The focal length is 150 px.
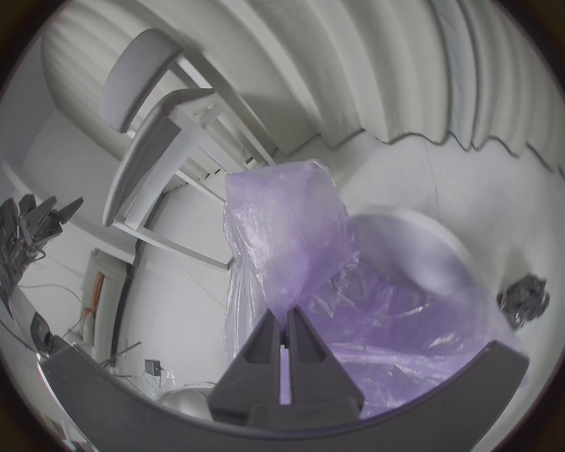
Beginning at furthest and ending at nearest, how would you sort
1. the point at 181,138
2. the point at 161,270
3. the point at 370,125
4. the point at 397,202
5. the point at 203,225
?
the point at 161,270 > the point at 203,225 > the point at 370,125 > the point at 397,202 > the point at 181,138

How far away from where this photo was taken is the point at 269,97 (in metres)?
0.461

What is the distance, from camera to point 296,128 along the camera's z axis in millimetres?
585

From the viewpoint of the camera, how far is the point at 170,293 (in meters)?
0.752

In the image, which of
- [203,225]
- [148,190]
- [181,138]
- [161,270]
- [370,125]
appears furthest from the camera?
[161,270]

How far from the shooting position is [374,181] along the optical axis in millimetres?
403

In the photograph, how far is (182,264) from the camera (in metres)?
0.809

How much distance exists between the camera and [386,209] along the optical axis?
0.426 ft

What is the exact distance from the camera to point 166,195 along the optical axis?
7.405 ft

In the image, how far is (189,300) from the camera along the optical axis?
0.623 meters

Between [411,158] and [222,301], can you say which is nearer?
[411,158]

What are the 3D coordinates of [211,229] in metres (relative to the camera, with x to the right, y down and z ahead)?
(-0.381, 0.017, 0.773)

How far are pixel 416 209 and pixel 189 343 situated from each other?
95.6 centimetres

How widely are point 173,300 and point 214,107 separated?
3.181ft

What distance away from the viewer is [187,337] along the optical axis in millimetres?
521

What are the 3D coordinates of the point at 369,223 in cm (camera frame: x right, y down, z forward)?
(9.1, -0.3, 14.5)

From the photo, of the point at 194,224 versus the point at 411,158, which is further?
the point at 194,224

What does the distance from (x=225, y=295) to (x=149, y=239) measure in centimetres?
32.5

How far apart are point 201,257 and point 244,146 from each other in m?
0.531

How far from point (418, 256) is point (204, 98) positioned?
1.589 feet

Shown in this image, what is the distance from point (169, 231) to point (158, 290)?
1.959 feet

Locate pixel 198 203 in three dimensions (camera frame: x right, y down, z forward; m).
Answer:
(-0.641, -0.178, 1.072)

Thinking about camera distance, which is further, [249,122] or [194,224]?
[194,224]
